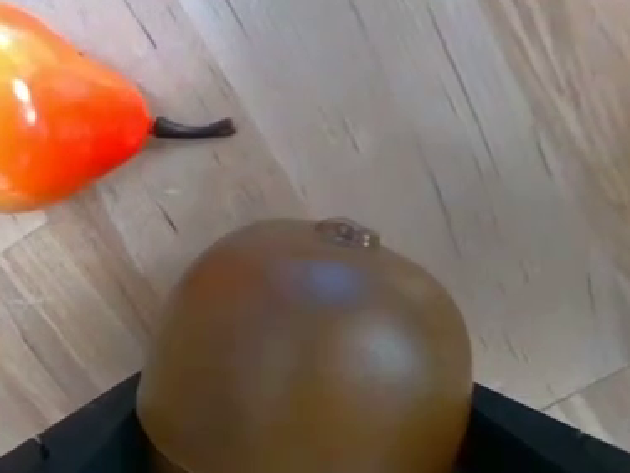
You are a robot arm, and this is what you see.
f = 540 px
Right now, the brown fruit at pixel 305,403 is 4 centimeters from the gripper tips.
